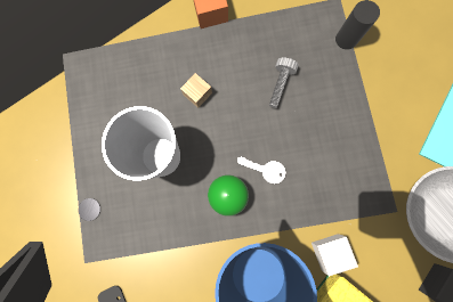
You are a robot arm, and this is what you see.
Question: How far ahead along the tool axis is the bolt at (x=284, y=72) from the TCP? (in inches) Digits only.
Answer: 12.4

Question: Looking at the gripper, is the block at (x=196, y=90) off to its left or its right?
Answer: left

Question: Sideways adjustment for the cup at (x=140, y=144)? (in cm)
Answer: left 8.3

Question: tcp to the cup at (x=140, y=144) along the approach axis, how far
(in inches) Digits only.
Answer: 10.9

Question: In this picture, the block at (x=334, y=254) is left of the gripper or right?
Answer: right

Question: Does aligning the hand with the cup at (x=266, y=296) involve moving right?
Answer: Yes.

